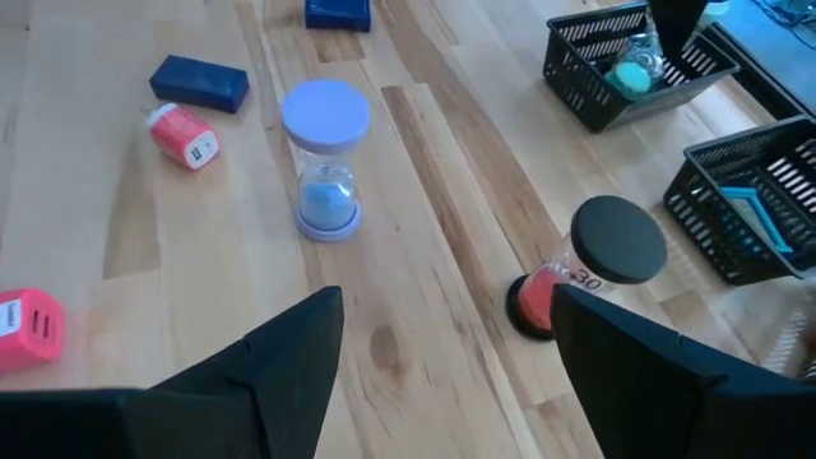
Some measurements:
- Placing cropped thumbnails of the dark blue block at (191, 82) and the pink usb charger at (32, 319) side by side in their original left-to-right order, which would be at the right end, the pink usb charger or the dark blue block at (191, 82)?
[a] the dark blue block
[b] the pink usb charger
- a
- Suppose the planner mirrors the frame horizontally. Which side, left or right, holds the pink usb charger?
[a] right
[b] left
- a
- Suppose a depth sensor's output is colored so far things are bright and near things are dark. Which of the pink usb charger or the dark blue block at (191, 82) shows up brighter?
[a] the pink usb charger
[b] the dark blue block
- b
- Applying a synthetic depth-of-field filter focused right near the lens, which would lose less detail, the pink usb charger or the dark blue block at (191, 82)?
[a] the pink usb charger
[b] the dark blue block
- a
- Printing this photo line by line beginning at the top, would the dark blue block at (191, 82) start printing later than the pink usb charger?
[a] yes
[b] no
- b
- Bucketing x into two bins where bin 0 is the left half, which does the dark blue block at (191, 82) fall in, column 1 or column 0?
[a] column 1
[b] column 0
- b
